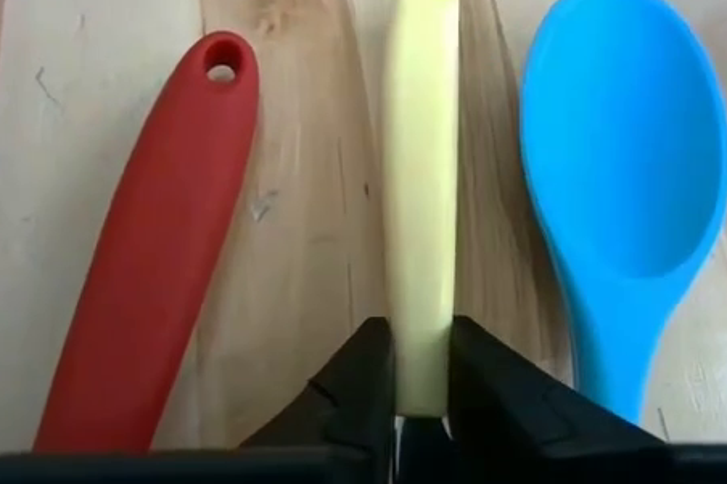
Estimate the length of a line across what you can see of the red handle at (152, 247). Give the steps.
Physical span ≈ 2.3 cm
Opposite edges: (101, 229), (214, 269)
Apparent span = √((214 - 101)² + (269 - 229)²) = 120 px
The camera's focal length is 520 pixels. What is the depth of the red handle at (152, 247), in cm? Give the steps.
Distance = focal length · physical span / apparent span = 520 · 2.3 / 120 = 10.0 cm
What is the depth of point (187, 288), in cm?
10.2
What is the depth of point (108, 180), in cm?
12.1
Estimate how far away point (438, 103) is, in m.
0.104
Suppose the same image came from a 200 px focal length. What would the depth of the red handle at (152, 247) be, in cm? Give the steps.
Distance = focal length · physical span / apparent span = 200 · 2.3 / 120 = 3.8 cm
